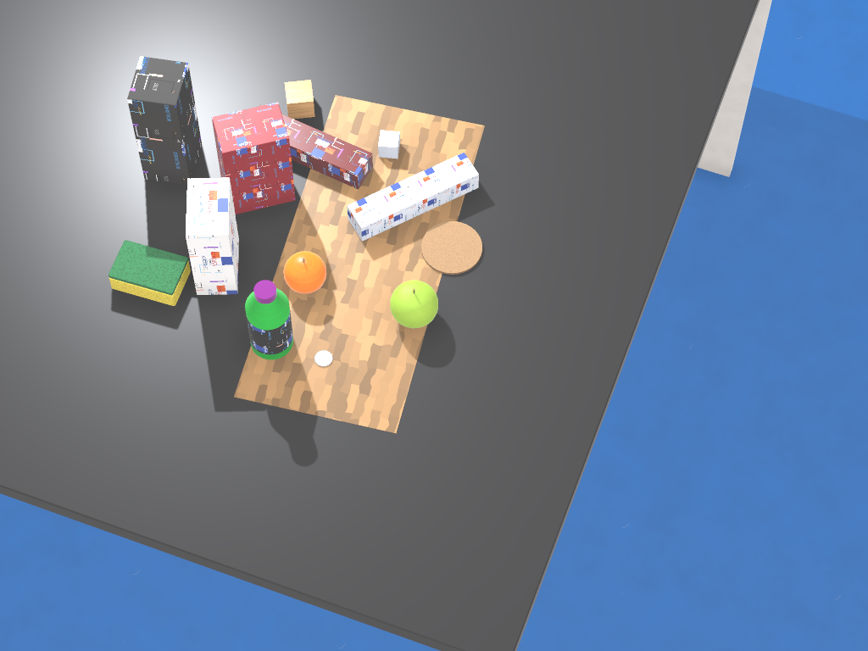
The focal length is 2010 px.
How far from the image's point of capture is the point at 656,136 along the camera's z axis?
2.989 meters

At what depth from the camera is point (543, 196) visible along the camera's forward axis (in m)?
2.936

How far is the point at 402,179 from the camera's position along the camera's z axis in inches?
116.11

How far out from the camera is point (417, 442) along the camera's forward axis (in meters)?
2.736

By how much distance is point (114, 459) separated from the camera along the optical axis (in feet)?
8.931

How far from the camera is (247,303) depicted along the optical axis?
2.725m

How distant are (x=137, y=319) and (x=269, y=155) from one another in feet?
0.971

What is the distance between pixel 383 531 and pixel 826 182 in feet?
4.574

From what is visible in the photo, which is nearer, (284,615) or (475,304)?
(475,304)

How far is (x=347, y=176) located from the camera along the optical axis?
9.595 feet

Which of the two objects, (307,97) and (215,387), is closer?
(215,387)

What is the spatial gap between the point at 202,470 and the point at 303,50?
2.354 feet

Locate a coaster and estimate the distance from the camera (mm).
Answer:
[452, 247], 2886 mm

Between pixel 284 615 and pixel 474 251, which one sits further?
pixel 284 615

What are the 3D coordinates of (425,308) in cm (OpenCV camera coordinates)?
(-1.1, -2.3, 277.9)

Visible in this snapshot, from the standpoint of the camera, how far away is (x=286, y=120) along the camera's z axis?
116.33 inches

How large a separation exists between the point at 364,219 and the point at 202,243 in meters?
0.261

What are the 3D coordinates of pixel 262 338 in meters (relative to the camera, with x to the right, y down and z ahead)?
(-0.235, 0.018, 2.748)
